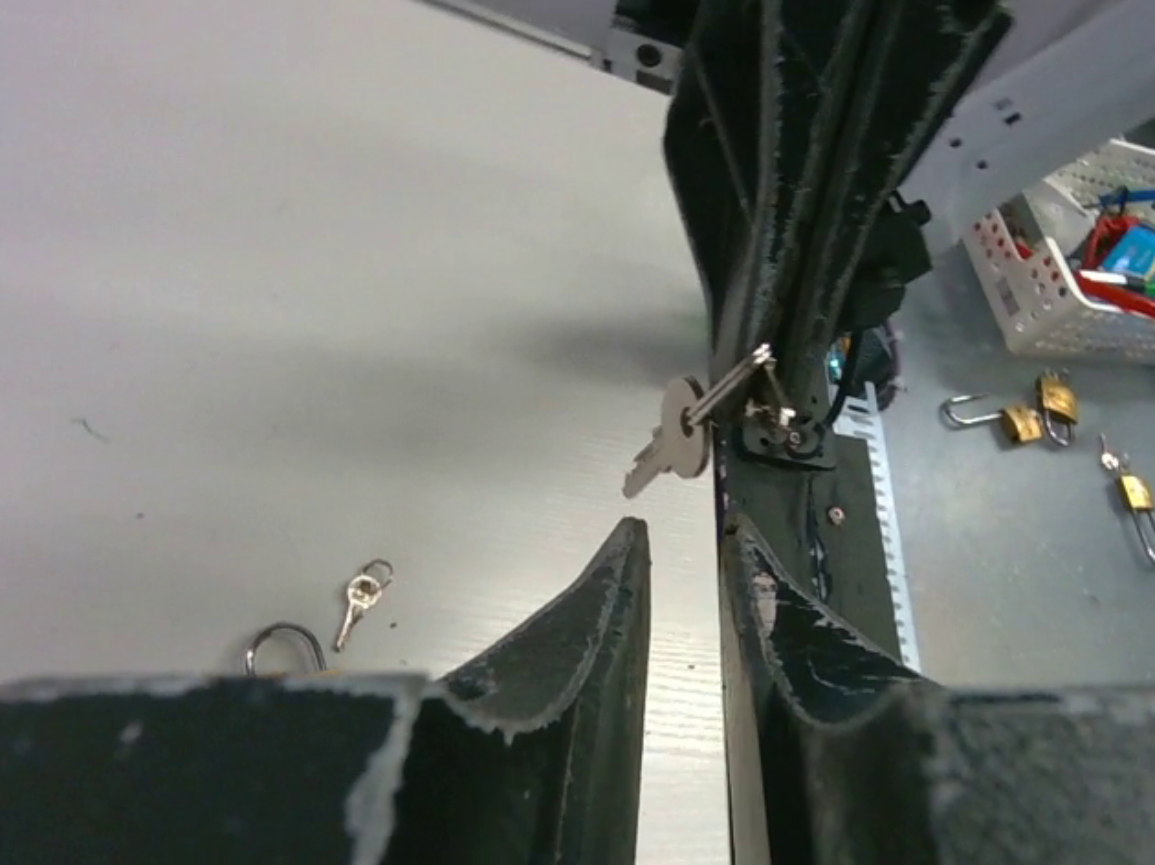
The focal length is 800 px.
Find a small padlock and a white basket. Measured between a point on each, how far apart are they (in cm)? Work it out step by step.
Small padlock: at (1056, 398), depth ~ 64.2 cm
White basket: at (1056, 325), depth ~ 62.6 cm
Difference across the image ~ 5.8 cm
Depth difference = 64.2 - 62.6 = 1.6 cm
Distance = sqrt(difference across the image**2 + depth difference**2) = sqrt(5.8**2 + 1.6**2) = 6.0 cm
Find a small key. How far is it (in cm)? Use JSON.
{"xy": [365, 589], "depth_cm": 36.3}
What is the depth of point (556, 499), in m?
0.426
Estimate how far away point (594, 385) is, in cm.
47.2
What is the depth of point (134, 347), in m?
0.370
